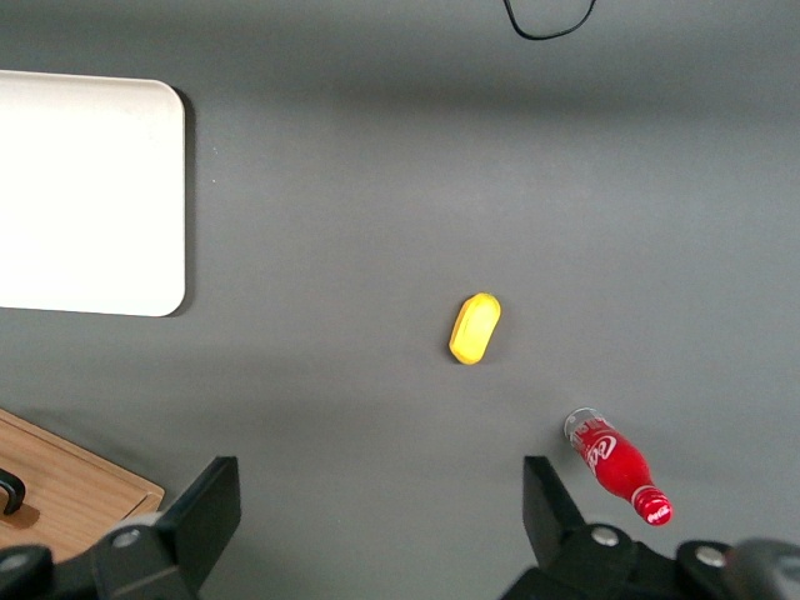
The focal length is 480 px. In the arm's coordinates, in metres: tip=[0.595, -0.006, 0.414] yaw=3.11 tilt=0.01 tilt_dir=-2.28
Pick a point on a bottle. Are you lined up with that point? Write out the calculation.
Bottle: pixel (618, 468)
Going straight down, the gripper lands at: (397, 302)
Error right in the picture ≈ 0.214 m
Error up in the picture ≈ -0.151 m
Picture right, in the arm's axes = (cos(yaw), sin(yaw)) = (cos(3.11), sin(3.11)) = (-1.000, 0.032)
Picture up, in the arm's axes = (-sin(yaw), cos(yaw)) = (-0.032, -1.000)
Move = error right × picture right + error up × picture up = 0.214 × (-1.000, 0.032) + (-0.151) × (-0.032, -1.000) = (-0.209, 0.158) m
New position = tip + move = (0.595, -0.006) + (-0.209, 0.158) = (0.386, 0.152) m
Length of the move = √((-0.209)² + 0.158²) = 0.262 m
Lined up (within 0.02 m)? 0.262 ≥ 0.02, so no
